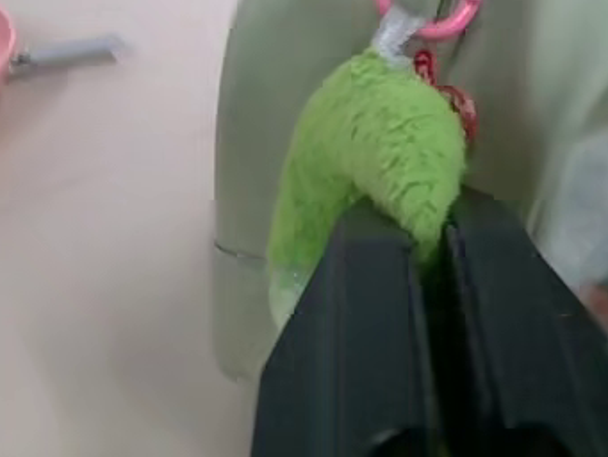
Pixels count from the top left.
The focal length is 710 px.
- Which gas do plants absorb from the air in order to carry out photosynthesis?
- Carbon dioxide
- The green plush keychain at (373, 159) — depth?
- 8.5 centimeters
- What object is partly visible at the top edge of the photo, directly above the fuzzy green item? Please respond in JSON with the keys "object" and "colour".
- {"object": "ring", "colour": "pink"}
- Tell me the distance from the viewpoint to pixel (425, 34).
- 10.7 centimeters
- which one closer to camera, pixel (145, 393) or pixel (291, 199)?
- Pixel (291, 199)
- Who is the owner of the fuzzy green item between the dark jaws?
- Cannot be determined from the photo.
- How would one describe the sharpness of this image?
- The image is rather soft and blurry, with little fine detail.
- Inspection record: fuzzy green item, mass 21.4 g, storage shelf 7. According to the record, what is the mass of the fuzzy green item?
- 21.4 g
